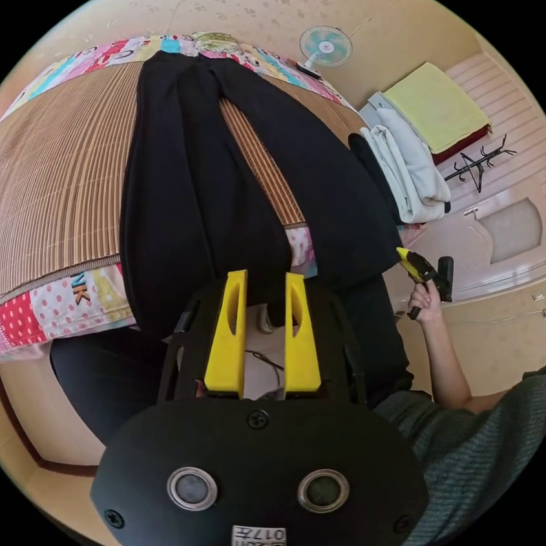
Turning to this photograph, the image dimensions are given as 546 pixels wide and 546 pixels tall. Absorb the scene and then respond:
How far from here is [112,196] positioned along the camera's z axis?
0.560ft

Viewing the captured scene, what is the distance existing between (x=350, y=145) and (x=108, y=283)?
0.747m

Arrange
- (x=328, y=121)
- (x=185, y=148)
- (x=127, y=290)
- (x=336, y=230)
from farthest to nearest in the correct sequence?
(x=328, y=121)
(x=336, y=230)
(x=185, y=148)
(x=127, y=290)

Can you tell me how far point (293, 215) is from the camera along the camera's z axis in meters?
0.306

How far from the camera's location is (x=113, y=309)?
6.34 inches

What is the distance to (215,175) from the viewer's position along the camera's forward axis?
9.79 inches

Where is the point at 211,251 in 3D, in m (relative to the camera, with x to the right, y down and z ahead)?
(-0.077, -0.028, 0.219)

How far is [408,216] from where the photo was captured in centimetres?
44.1

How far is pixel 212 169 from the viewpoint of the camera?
249mm

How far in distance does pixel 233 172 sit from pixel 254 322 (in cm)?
65.5

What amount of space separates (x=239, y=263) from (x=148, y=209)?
0.452 feet

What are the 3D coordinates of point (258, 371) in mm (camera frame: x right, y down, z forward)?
(-62, 443, 751)

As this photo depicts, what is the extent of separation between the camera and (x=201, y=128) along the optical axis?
0.262 metres

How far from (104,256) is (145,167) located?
13.8cm

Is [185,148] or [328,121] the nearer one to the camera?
[185,148]

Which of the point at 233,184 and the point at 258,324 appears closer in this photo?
the point at 233,184

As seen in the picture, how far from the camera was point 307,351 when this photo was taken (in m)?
0.074

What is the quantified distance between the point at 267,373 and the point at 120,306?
0.753 metres

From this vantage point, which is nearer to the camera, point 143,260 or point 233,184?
point 143,260

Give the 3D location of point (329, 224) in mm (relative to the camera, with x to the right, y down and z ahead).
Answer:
(102, -88, 315)

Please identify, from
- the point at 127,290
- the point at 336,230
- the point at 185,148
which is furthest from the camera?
the point at 336,230

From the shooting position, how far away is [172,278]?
195 mm

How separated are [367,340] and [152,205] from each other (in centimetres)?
43.9
